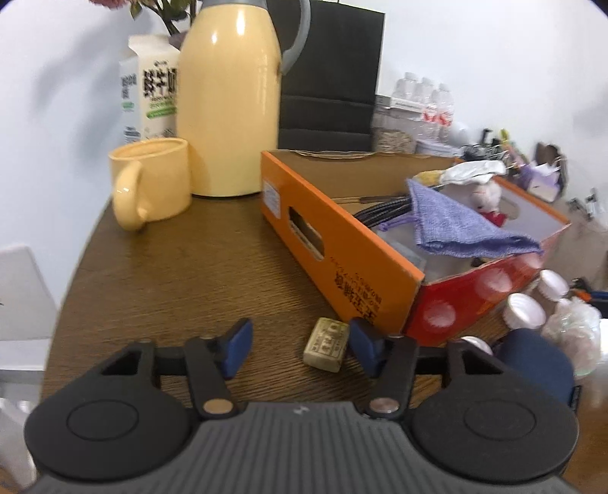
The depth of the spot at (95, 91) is 37.7 cm.
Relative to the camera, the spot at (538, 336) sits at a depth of 13.7 cm.
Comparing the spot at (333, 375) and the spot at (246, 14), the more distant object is the spot at (246, 14).
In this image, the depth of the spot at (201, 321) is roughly 18.0 cm.
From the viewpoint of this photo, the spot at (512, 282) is 18.4 cm away.
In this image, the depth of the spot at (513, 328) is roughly 18.2 cm.
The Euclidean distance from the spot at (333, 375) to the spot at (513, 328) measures 16.1 cm.
